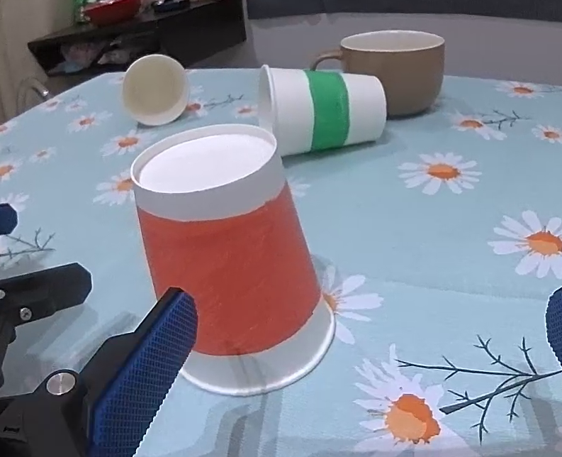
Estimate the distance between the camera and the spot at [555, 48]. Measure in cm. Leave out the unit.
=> 77.2
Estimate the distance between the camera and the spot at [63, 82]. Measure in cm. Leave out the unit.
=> 130.0
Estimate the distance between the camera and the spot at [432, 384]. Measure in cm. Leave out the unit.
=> 15.9
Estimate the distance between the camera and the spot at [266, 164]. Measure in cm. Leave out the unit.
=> 13.8
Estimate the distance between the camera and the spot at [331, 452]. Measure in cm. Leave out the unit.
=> 14.3
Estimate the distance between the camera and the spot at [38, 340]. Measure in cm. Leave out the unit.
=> 20.6
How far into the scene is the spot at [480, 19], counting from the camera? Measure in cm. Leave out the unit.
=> 82.1
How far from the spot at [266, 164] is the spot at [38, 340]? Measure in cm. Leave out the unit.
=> 16.8
